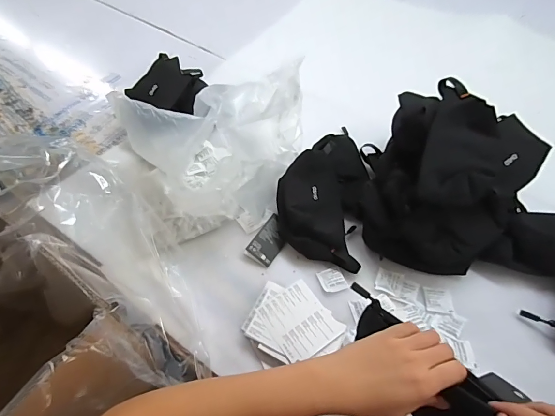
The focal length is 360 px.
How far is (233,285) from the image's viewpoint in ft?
1.978

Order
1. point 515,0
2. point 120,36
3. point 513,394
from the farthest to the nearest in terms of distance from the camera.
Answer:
1. point 120,36
2. point 515,0
3. point 513,394

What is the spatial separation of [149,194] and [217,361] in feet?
1.028

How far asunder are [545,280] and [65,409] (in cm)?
67.5

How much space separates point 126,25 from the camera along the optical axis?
1.259m

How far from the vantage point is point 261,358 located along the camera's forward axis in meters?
0.531

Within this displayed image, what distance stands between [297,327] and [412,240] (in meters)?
0.217

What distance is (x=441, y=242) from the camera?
22.09 inches

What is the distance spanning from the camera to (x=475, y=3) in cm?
103.8

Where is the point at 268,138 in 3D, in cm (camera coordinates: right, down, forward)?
(-2.0, -13.3, 68.8)

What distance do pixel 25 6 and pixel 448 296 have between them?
5.100ft

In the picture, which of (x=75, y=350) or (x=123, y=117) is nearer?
(x=75, y=350)

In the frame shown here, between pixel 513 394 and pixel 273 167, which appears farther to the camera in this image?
pixel 273 167

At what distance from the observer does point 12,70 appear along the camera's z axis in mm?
977

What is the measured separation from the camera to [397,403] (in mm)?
347

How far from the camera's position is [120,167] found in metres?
0.738

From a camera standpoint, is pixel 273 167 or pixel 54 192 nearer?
pixel 54 192

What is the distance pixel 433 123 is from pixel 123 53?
117.1 centimetres

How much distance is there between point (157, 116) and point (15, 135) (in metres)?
0.459

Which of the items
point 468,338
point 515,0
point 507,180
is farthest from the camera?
point 515,0

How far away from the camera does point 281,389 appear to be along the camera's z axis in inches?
13.86

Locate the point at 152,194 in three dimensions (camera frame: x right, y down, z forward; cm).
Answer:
(-23.1, -2.5, 64.4)

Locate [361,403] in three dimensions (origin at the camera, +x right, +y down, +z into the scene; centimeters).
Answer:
(7.8, 18.4, 35.1)
